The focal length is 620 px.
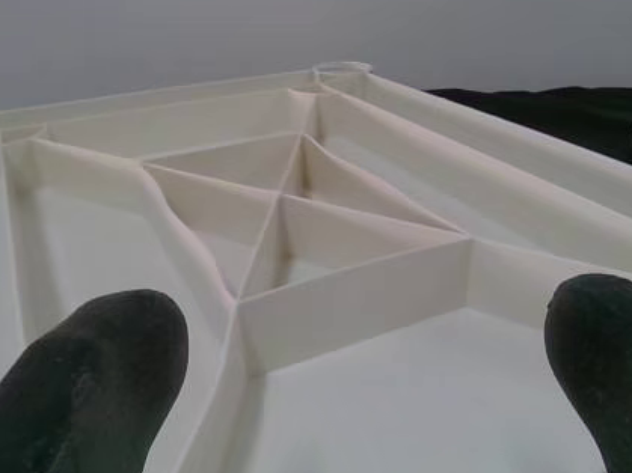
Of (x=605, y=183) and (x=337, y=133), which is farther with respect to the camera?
(x=337, y=133)

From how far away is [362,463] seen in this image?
0.562 ft

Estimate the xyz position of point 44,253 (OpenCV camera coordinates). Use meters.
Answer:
(-0.125, 0.008, 0.281)

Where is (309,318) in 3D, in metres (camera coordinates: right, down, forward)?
(-0.002, 0.031, 0.226)

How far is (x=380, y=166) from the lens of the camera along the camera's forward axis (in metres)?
0.388

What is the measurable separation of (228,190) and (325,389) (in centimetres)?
14.0

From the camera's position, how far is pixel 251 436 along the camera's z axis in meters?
0.186

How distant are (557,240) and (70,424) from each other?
0.842ft

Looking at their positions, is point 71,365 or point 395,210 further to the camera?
point 395,210

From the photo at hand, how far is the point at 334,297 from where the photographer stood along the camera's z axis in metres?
0.230

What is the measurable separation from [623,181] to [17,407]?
12.12 inches

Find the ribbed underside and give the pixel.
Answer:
(358, 404)

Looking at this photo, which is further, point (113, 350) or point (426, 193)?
point (426, 193)

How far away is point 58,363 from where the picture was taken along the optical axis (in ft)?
0.227

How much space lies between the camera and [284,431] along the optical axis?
0.616ft

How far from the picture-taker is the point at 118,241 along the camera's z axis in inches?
11.44

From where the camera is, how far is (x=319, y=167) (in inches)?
14.01

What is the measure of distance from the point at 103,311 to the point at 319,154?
11.06 inches
